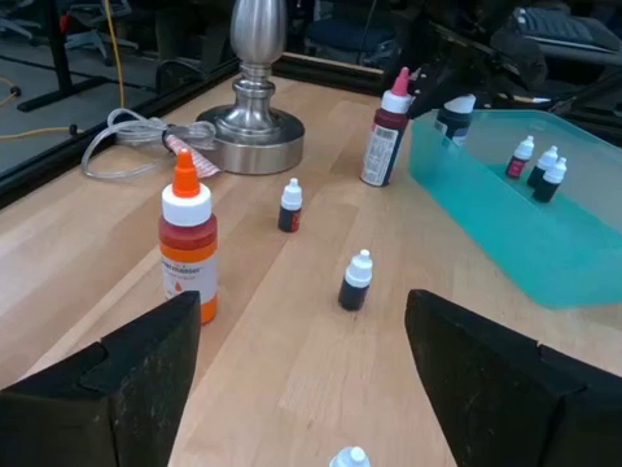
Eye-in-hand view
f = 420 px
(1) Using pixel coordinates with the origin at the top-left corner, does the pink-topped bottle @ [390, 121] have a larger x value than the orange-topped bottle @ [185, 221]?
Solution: yes
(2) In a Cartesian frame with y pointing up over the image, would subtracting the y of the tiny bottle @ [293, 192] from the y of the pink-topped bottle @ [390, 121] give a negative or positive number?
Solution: positive
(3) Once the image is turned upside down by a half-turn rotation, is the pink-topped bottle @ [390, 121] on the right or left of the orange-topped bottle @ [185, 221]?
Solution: left
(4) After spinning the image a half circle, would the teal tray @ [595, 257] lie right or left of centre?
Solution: left
